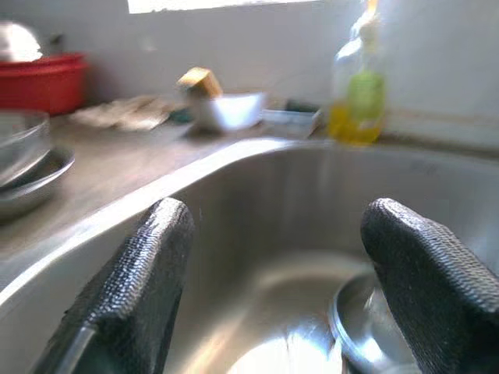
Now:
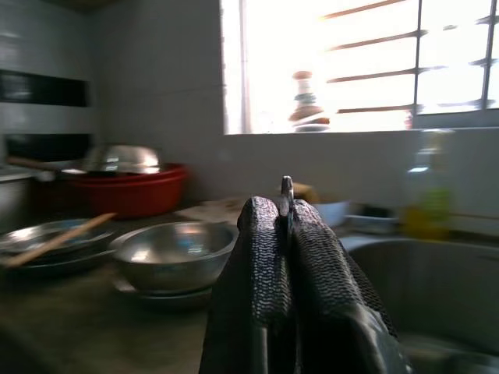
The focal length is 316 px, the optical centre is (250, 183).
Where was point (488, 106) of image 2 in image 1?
out of view
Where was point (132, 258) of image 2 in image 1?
out of view
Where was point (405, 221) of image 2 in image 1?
[331, 120]
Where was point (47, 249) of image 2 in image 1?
out of view
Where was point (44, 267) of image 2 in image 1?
out of view
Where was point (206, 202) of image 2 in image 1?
[115, 101]
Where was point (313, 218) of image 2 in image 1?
on the gripper
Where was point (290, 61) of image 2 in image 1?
out of view
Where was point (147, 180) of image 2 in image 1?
[18, 69]
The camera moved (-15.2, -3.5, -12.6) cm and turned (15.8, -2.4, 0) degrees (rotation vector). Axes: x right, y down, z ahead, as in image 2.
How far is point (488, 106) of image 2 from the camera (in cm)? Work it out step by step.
In image 1: out of view, so can't triangulate
Estimated depth ≈ 57.9 cm
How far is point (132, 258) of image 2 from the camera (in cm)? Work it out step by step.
In image 1: out of view, so can't triangulate
Estimated depth ≈ 37.5 cm
